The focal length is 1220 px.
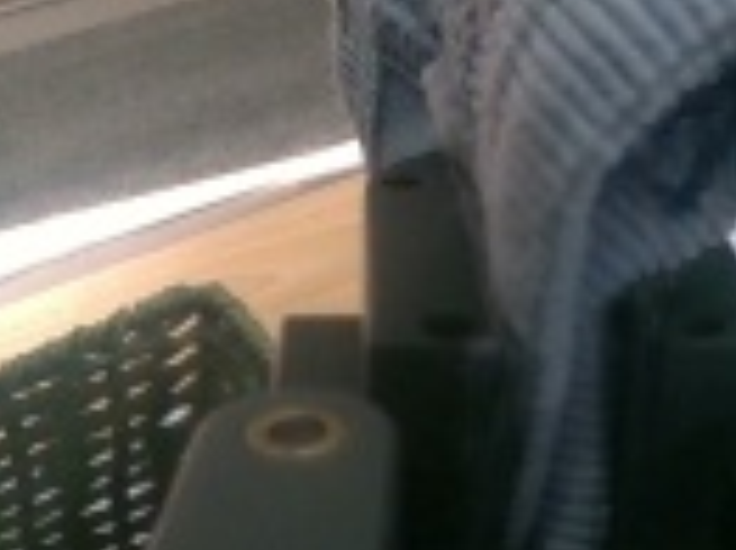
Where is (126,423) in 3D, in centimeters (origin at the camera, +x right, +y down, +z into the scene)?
(-6.6, 4.2, 34.0)

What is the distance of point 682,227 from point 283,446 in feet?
0.111

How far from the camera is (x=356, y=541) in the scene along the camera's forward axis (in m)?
0.069

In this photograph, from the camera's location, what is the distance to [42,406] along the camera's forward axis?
31.6 cm

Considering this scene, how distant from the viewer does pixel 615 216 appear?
0.089m

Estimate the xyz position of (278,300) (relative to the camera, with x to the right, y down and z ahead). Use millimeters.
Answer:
(-38, 12, 531)

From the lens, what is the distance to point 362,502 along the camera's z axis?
0.237 feet

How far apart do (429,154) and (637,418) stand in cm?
3.6

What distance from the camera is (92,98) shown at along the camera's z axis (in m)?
1.713

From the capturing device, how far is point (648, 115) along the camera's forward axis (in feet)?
0.265

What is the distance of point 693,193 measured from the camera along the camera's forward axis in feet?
0.293

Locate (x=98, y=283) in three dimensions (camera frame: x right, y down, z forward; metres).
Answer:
(-0.115, 0.005, 0.532)

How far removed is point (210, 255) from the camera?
0.550 m

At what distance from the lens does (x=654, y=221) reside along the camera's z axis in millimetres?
90
